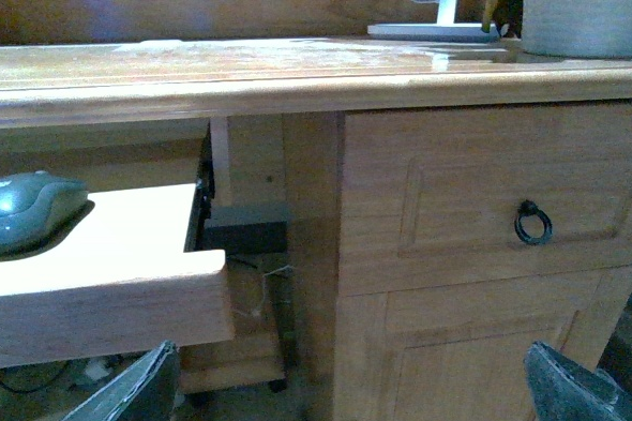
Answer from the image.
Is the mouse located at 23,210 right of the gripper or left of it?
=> left
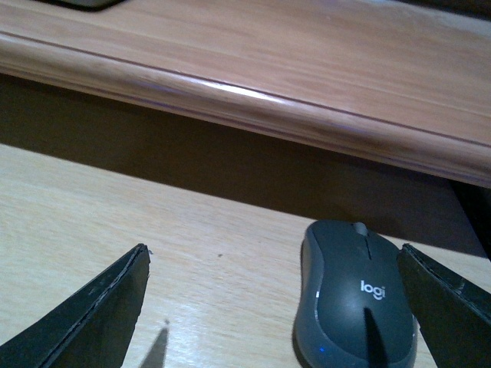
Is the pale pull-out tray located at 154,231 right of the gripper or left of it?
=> left
